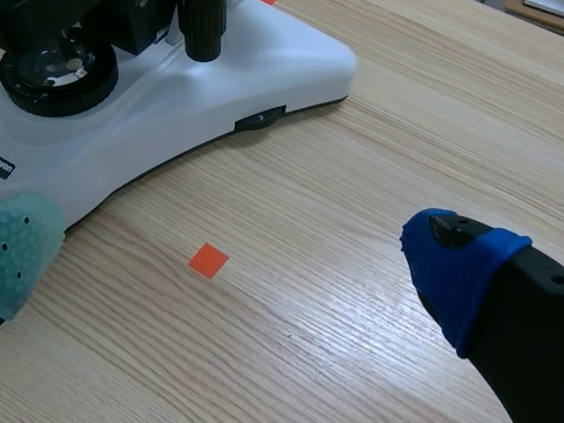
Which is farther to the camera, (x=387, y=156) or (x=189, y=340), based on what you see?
(x=387, y=156)

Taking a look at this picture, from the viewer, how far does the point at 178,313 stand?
27.9 centimetres

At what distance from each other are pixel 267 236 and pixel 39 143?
150 millimetres

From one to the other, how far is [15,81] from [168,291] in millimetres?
148

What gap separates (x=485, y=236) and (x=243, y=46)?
0.872 ft

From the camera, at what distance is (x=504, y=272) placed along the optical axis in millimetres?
86

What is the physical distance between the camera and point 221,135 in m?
0.327

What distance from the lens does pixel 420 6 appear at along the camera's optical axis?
462 millimetres

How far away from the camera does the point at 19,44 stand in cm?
15.4

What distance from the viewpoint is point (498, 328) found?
3.47 inches

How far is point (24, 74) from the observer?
24.5cm

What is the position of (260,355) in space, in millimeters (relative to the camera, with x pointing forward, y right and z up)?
(272, -13, -86)

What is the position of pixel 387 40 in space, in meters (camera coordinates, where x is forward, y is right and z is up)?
(0.429, 0.097, 0.159)

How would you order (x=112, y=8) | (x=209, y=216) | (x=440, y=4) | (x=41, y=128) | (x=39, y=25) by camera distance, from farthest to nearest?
(x=440, y=4), (x=209, y=216), (x=41, y=128), (x=112, y=8), (x=39, y=25)

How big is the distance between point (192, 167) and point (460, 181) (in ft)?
0.665

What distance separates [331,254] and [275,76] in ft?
0.422

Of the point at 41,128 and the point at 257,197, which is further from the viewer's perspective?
the point at 257,197

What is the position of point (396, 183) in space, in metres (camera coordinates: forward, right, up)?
(0.347, 0.085, 0.021)

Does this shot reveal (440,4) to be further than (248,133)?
Yes

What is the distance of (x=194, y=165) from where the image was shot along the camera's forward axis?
1.093ft

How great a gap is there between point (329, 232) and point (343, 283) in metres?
0.038

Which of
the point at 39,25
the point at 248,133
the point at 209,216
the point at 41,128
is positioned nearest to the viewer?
the point at 39,25

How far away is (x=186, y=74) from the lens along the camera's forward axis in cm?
29.2
